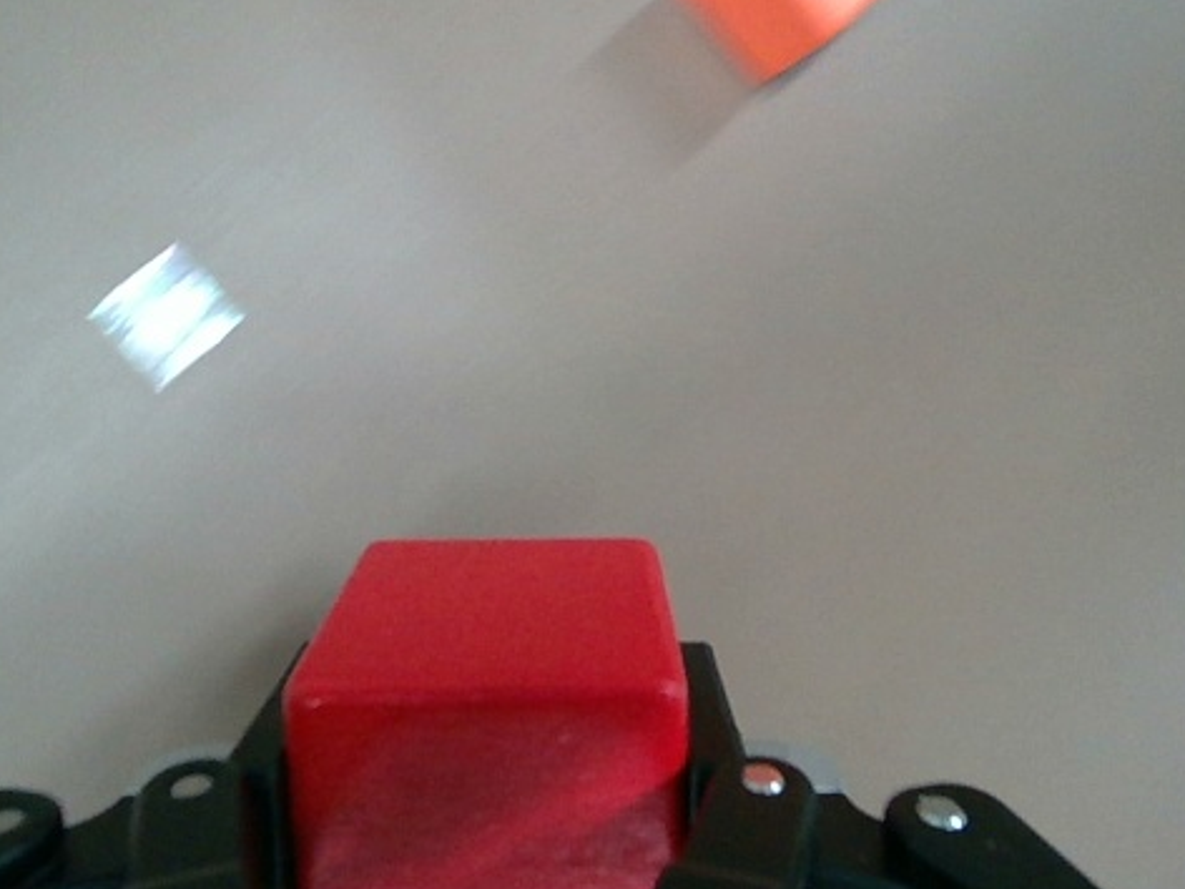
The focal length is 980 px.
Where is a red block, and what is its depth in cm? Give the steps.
Pixel: (485, 704)
Opposite edges: (287, 728), (686, 728)
Apparent size = 686 - 287 = 399 px
True size: about 4.9 cm
Depth = focal length * true size / apparent size = 980 * 4.9 / 399 = 12.0 cm
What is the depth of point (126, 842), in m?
0.11
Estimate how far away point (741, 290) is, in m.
0.34
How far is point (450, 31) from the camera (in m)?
0.32
